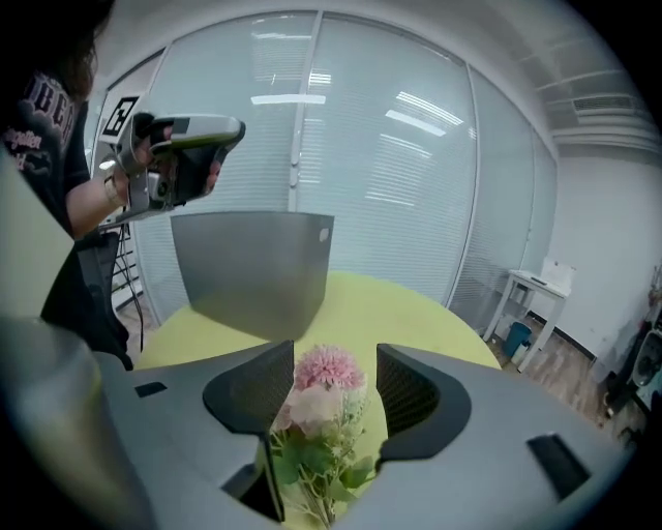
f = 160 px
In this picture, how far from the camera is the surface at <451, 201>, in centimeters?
It's about 77.1 centimeters away.
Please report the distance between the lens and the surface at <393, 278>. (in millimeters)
The depth is 901 millimeters.
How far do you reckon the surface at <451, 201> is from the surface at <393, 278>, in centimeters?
Straight line: 59.9 centimeters.
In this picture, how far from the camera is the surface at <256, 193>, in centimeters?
Its depth is about 67.5 centimeters.
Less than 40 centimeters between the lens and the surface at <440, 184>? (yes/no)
No.
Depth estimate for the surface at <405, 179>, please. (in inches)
Roughly 28.2 inches from the viewpoint.
